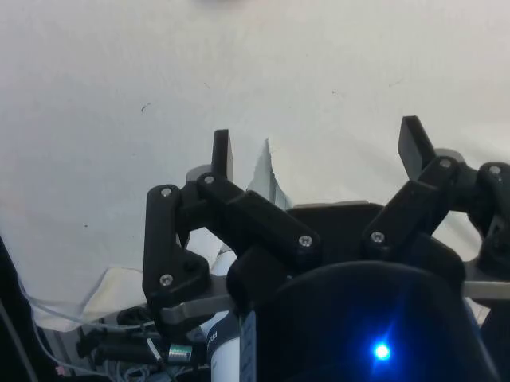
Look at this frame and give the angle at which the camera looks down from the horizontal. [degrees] 52
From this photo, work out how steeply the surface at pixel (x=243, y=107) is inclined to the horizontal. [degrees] 0
